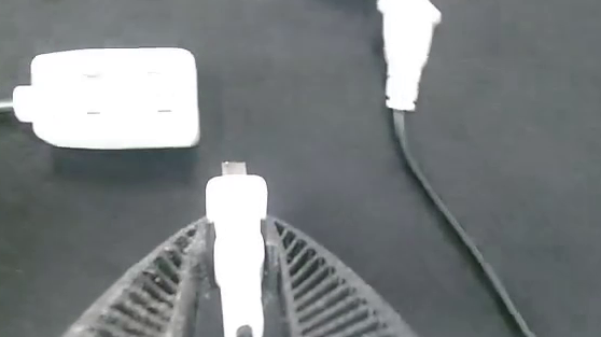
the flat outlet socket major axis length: 6 cm.
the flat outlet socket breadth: 3 cm.
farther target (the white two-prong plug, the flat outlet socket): The flat outlet socket.
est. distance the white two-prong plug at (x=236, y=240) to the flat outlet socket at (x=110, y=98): 7 cm.
